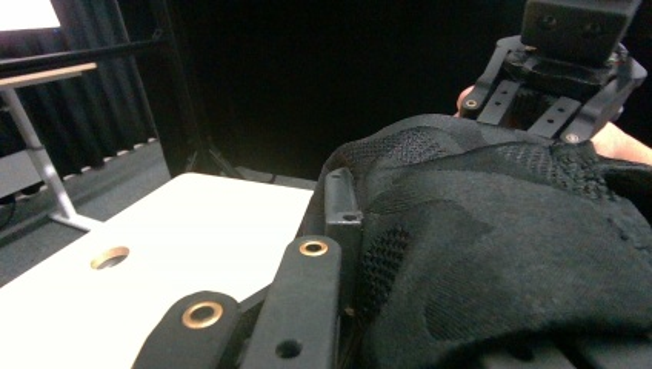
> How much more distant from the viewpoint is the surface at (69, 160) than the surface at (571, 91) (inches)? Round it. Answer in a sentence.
Relative to the surface at (571, 91), the surface at (69, 160) is further back by 72 inches.
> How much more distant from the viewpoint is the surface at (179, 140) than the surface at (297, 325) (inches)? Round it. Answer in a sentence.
Relative to the surface at (297, 325), the surface at (179, 140) is further back by 54 inches.
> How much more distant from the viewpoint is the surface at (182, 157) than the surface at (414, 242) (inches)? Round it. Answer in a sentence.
Relative to the surface at (414, 242), the surface at (182, 157) is further back by 55 inches.
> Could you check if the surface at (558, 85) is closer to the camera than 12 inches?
Yes.
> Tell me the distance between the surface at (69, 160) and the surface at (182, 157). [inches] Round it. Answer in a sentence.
The straight-line distance between the surface at (69, 160) and the surface at (182, 157) is 41 inches.
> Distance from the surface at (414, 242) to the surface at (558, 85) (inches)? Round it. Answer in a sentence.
The Euclidean distance from the surface at (558, 85) to the surface at (414, 242) measures 6 inches.
